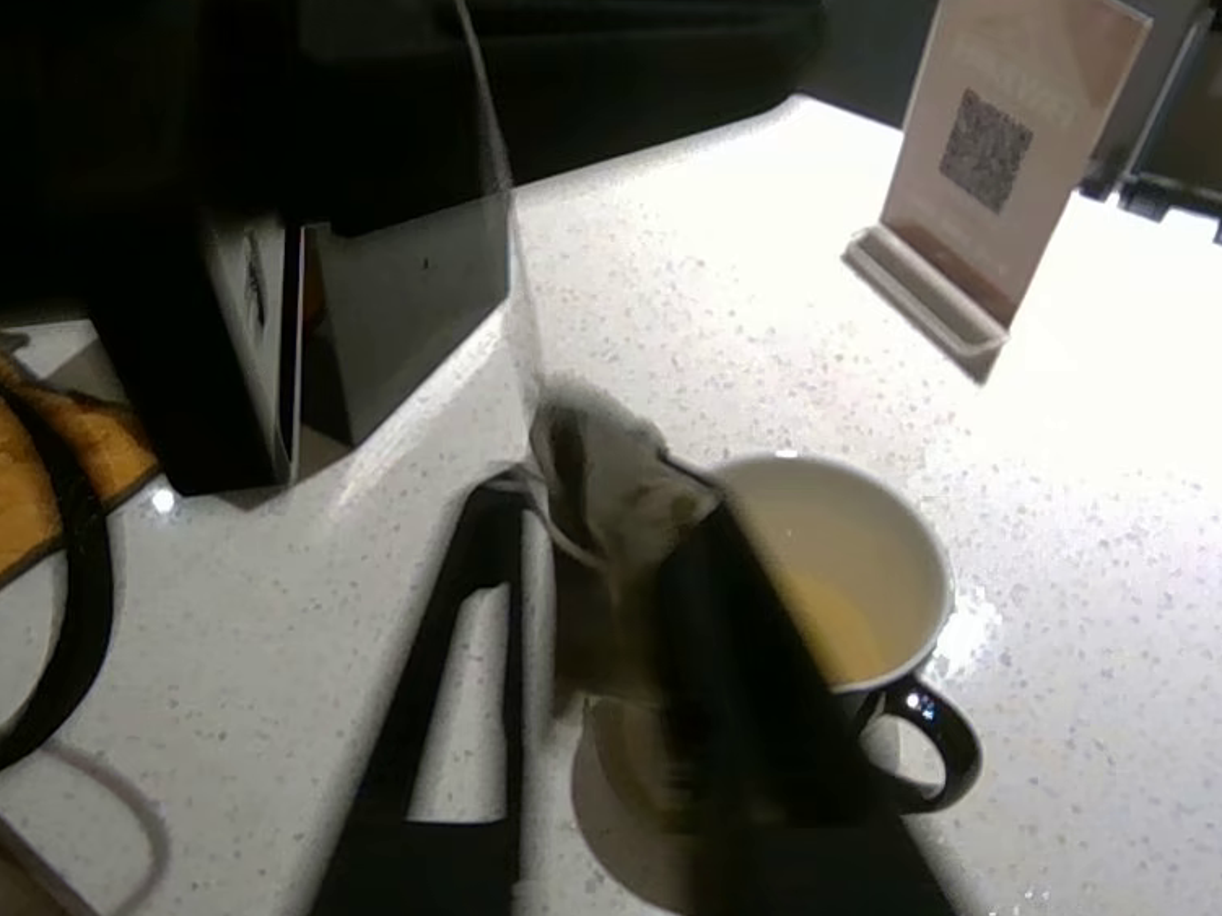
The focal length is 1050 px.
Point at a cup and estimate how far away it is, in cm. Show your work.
Location: (840, 539)
Edges: (793, 452), (974, 780)
Span in the image = √((974 − 793)² + (780 − 452)²) = 375 px
Actual span ≈ 11.5 cm
Depth = focal length × actual span / span in the image = 1050 × 11.5 / 375 = 32.2 cm
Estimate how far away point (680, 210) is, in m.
0.587
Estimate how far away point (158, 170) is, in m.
0.112
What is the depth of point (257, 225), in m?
0.136
